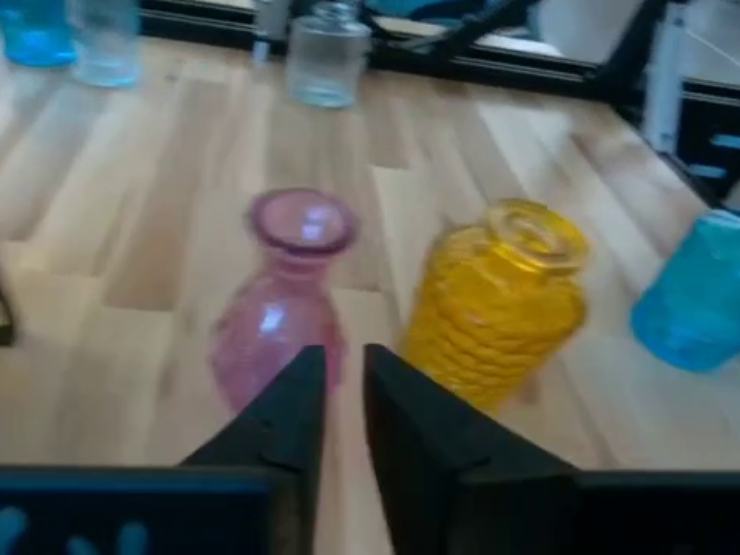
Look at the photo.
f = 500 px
Which way, and how far, should the hand shift sideways to be centered on the ribbed pink vase seen at x=278, y=318? A rough figure will do. Answer: Probably 20 millimeters to the left.
How far ahead, along the approach direction, is the ribbed pink vase seen at x=278, y=318 from the gripper fingers? A rough figure will do. Answer: Around 78 millimeters to go.
If the jaws kept going straight ahead, would they pass within 50 millimeters of the yellow vase seen at x=501, y=301? Answer yes or no. Answer: No
Given the gripper's current pointing direction, how far ahead of the fingertips is the yellow vase seen at x=501, y=301? A rough figure will do. Answer: The yellow vase seen at x=501, y=301: 94 millimeters.
